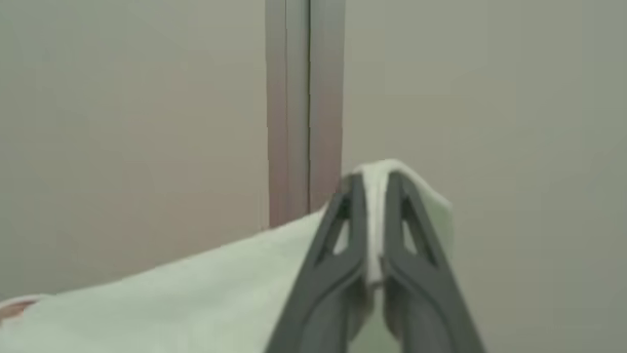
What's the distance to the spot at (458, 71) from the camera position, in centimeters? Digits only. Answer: 39.7
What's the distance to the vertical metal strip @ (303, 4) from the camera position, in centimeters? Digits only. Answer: 43.0
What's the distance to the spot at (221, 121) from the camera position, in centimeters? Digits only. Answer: 46.8
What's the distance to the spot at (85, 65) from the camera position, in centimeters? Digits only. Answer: 49.6
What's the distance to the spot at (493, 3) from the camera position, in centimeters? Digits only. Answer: 37.9
